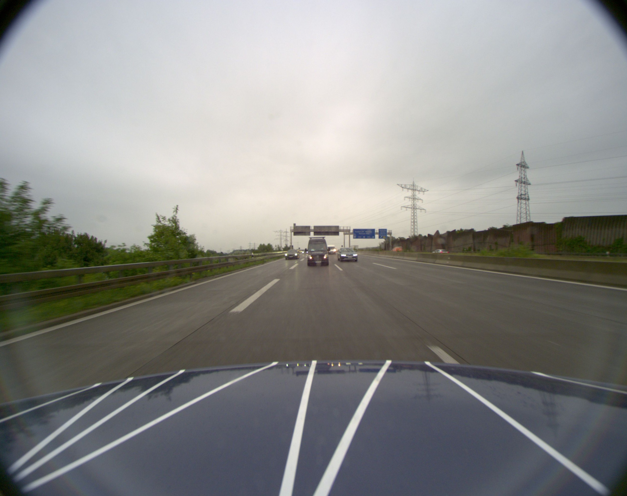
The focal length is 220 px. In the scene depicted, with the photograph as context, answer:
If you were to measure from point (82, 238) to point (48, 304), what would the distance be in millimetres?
51368

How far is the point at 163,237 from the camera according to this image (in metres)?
20.5

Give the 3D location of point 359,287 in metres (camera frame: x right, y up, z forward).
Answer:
(1.88, -1.56, 9.33)

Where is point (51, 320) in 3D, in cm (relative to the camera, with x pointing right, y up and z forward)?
(-624, -166, 522)

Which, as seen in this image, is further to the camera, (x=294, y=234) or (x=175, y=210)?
(x=294, y=234)

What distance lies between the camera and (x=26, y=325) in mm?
4843

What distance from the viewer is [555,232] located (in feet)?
95.8

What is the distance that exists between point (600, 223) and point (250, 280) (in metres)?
37.7

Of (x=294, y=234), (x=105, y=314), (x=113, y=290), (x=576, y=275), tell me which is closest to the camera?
(x=105, y=314)

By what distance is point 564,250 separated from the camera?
92.0ft

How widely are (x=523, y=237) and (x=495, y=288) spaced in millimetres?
35821

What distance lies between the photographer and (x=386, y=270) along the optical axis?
49.7ft

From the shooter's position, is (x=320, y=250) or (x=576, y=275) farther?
(x=320, y=250)

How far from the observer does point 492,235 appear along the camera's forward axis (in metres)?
39.6

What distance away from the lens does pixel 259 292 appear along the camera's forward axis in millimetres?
8696

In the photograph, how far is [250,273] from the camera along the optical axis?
15424mm

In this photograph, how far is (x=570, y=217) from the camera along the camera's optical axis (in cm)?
2773

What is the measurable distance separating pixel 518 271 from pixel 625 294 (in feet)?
14.5

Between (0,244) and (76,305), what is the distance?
20.8 feet

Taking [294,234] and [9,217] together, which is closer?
[9,217]

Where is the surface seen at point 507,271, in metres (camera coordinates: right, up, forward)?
(10.35, -1.12, 11.82)

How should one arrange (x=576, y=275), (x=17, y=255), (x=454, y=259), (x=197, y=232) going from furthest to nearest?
(x=197, y=232) → (x=454, y=259) → (x=576, y=275) → (x=17, y=255)

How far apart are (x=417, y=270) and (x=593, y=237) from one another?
26916 mm
